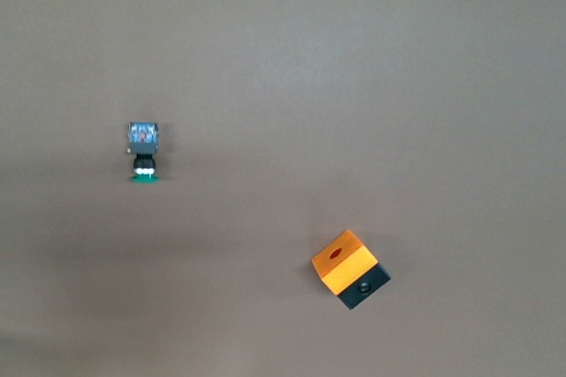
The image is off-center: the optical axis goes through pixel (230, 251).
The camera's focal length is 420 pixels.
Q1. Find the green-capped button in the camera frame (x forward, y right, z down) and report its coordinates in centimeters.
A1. (55.6, -11.7, -12.9)

